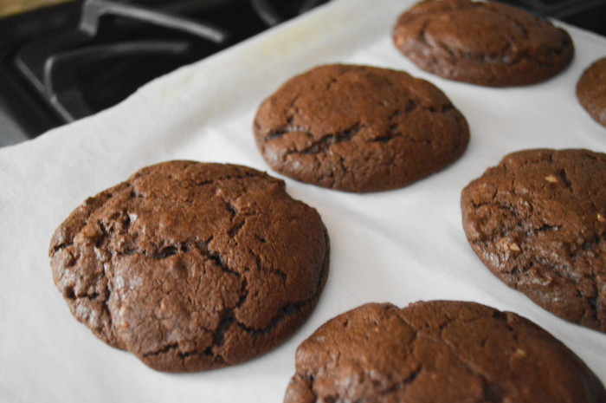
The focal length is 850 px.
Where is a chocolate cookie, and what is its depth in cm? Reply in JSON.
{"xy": [192, 265], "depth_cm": 26.8}
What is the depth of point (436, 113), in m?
0.336
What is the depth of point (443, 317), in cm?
25.5
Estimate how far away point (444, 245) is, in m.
0.298
